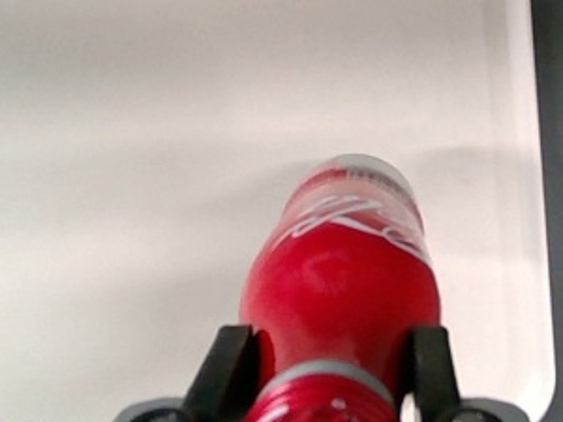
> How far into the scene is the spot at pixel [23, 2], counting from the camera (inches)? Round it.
About 13 inches.
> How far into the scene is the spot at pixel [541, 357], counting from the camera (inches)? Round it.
About 14 inches.
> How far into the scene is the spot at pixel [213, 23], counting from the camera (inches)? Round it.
About 13 inches.
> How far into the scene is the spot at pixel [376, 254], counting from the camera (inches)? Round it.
About 6 inches.
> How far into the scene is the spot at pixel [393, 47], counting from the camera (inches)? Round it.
About 13 inches.
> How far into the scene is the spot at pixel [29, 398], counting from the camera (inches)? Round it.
About 15 inches.
